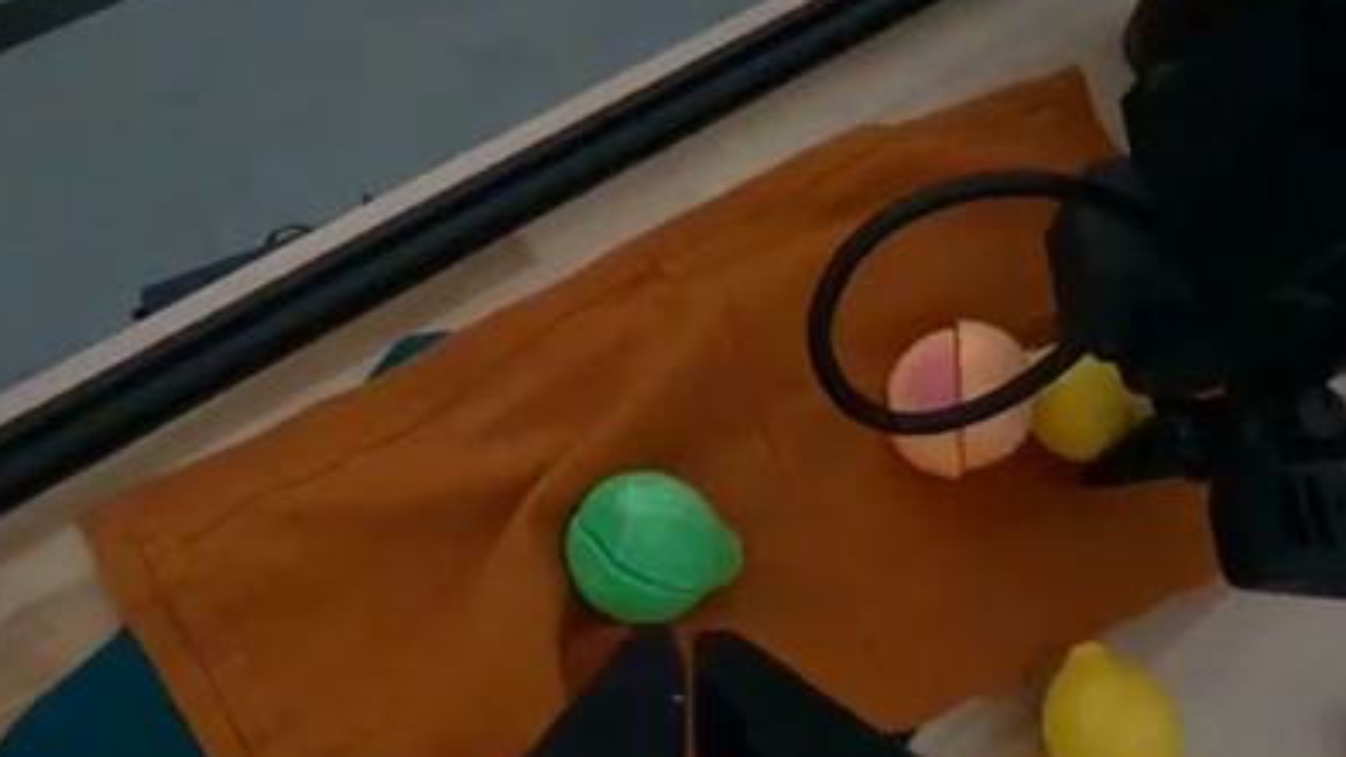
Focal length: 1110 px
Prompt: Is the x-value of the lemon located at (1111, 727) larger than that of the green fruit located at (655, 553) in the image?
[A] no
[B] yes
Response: B

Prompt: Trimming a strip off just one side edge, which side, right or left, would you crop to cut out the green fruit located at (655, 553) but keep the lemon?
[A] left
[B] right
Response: A

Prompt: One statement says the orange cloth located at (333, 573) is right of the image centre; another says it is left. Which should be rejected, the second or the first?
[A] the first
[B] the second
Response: A

